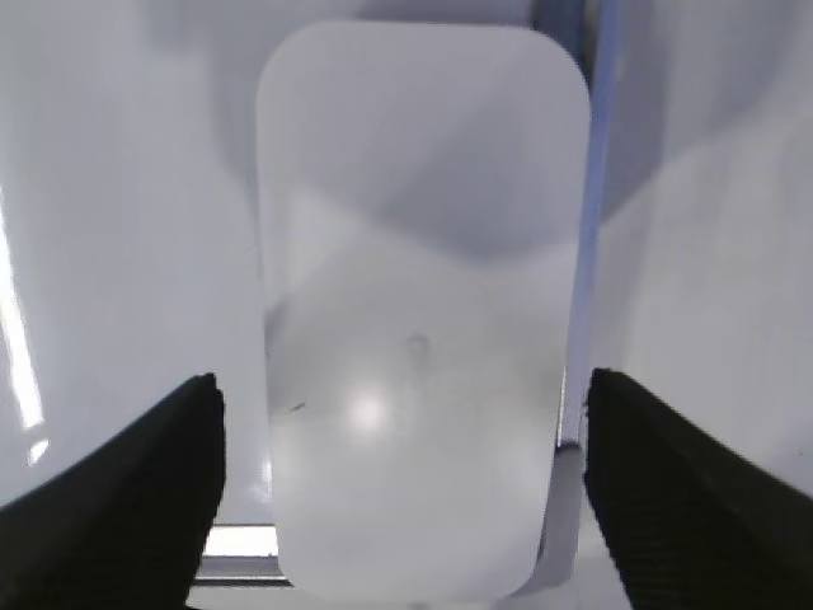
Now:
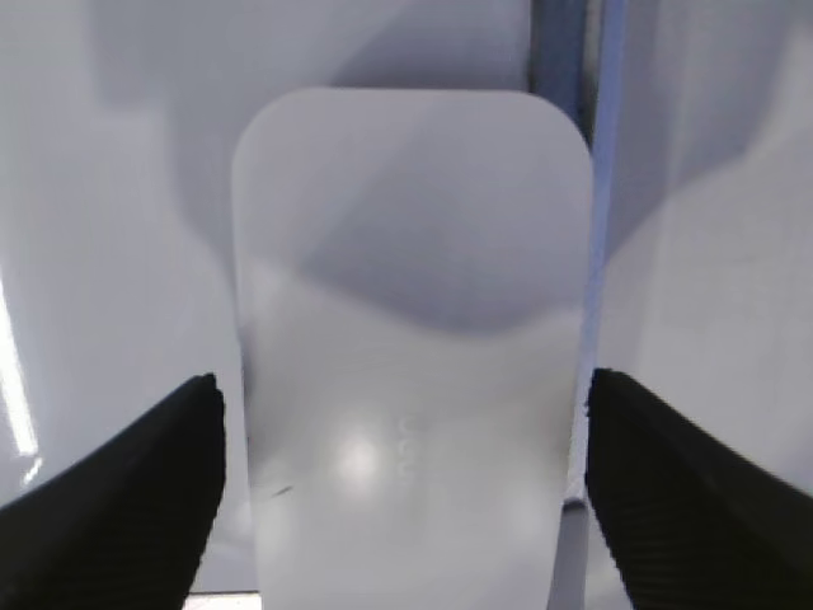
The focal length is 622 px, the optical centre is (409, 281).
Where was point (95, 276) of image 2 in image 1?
[123, 214]
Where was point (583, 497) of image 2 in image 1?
[578, 439]
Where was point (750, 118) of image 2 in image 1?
[744, 76]
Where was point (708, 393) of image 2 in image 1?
[701, 345]
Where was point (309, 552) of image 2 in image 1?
[318, 467]
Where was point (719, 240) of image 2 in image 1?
[714, 195]
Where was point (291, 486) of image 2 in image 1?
[303, 401]
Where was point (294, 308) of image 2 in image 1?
[310, 230]
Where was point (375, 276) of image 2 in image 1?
[385, 201]
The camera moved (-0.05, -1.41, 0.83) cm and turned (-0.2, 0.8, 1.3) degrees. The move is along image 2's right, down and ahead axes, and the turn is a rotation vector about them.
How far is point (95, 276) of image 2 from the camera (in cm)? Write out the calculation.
Same point in image 1: (123, 214)
Lens distortion: small
With the camera's turn undone = (123, 214) rotated by (0.2, -0.8, -1.3) degrees = (111, 218)
Shift in y = 218 − 276 = -58 px
Pixels from centre = 218 − 281 = -63 px
Depth = (focal length × move down − pixels from centre × move ahead) ÷ shift = (622 × (-1.41) − (-63) × 0.83) ÷ (-58) = (-877.02 − (-52.29)) ÷ (-58) = -824.73 ÷ (-58) = 14.2 cm
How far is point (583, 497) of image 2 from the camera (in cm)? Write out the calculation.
Same point in image 1: (578, 439)
Lens distortion: small
With the camera's turn undone = (578, 439) rotated by (0.2, -0.8, -1.3) degrees = (572, 432)
Shift in y = 432 − 497 = -65 px
Pixels from centre = 432 − 281 = 151 px
Depth = (focal length × move down − pixels from centre × move ahead) ÷ shift = (622 × (-1.41) − 151 × 0.83) ÷ (-65) = (-877.02 − 125.33) ÷ (-65) = -1002.35 ÷ (-65) = 15.4 cm
